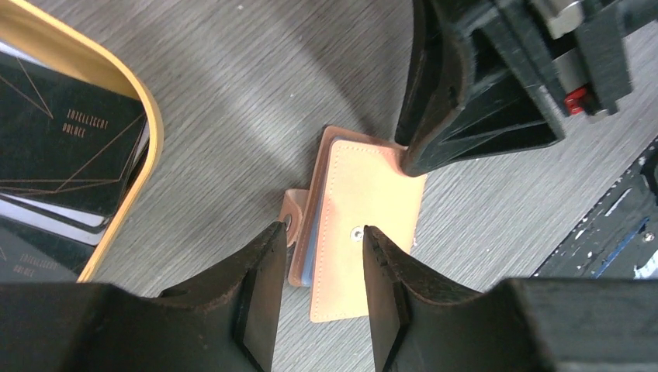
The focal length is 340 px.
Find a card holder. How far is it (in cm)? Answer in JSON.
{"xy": [361, 194], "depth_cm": 19.0}
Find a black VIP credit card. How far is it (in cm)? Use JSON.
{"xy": [71, 124], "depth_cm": 13.9}
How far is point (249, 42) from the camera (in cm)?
18.3
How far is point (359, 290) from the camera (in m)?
0.201
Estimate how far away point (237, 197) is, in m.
0.197
